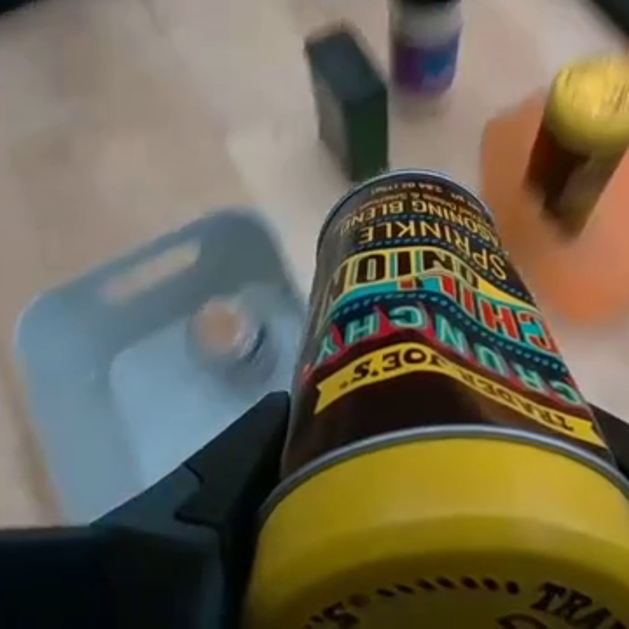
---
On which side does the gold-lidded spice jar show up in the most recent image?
right
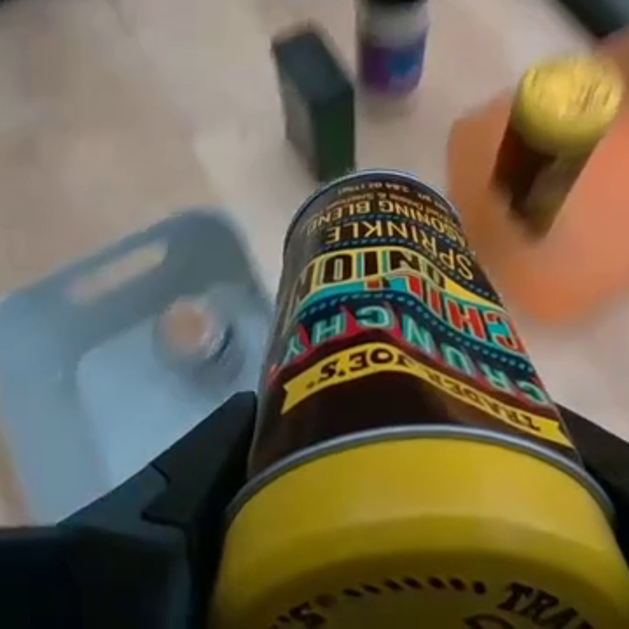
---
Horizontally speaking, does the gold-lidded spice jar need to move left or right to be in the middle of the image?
left
